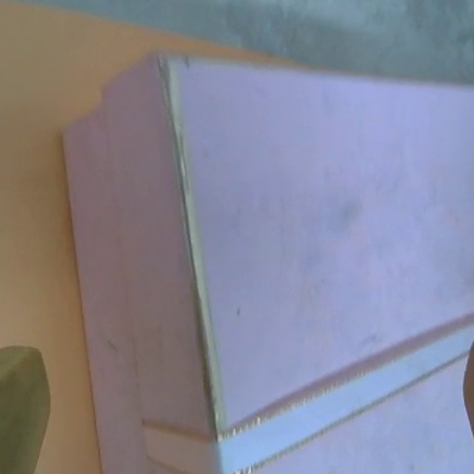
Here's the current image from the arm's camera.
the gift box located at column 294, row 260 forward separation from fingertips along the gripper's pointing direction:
0.05 meters.
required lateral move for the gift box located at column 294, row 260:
Right.
